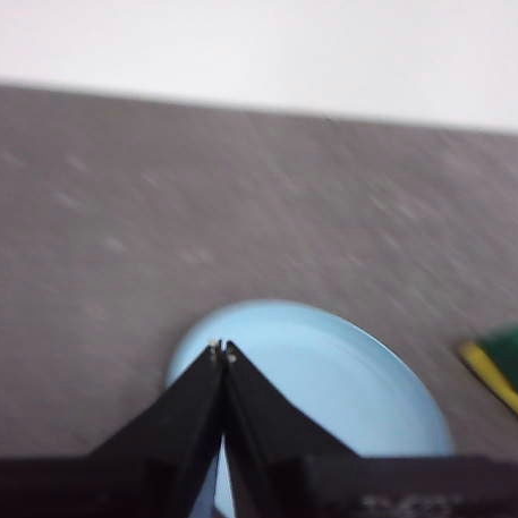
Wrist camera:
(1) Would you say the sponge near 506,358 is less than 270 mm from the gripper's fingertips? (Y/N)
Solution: N
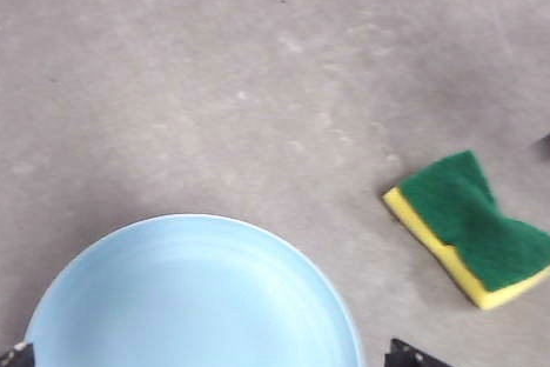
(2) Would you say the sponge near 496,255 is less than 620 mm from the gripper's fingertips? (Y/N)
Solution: Y
